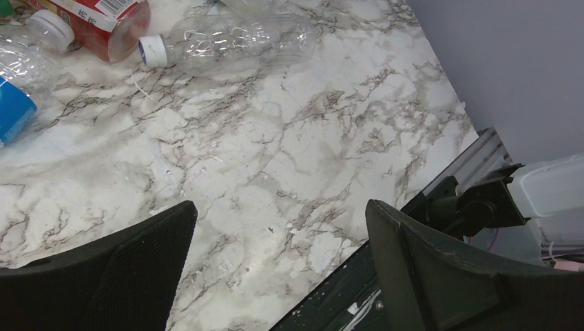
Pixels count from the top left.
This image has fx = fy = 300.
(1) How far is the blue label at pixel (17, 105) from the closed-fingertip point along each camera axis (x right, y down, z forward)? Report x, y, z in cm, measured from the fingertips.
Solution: (-21.4, -7.0, 8.7)
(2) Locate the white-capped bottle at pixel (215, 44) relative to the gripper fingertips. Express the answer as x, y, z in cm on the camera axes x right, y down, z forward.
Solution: (-9.4, -17.8, 23.2)
